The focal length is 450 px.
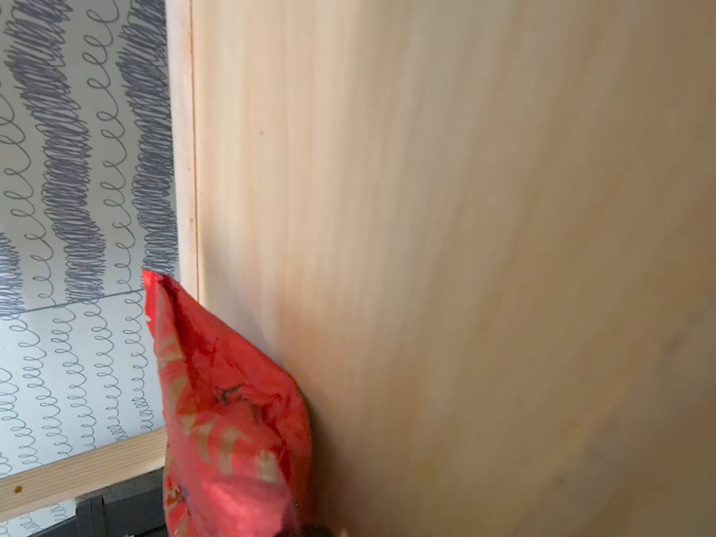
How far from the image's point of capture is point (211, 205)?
150 millimetres

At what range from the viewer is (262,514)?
0.088 meters

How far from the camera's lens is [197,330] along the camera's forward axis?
0.391 feet

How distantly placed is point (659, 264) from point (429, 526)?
0.051 m

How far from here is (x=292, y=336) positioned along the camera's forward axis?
0.109m

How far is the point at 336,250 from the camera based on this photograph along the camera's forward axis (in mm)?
84

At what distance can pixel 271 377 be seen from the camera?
109 mm

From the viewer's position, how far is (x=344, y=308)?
0.085 m

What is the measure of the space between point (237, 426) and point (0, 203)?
26.4 cm

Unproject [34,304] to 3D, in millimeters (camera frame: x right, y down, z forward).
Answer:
(-244, 25, 305)

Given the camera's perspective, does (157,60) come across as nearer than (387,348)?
No

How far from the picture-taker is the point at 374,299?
0.076 metres

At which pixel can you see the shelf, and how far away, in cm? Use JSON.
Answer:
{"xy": [564, 255], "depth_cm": 4.6}

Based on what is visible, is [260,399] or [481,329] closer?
[481,329]

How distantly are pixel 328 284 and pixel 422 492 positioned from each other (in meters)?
0.039

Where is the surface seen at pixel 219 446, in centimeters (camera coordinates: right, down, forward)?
(-3.1, 3.7, 9.3)

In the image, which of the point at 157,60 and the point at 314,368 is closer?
the point at 314,368

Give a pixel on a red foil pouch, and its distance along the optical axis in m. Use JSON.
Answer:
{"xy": [232, 434], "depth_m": 0.093}
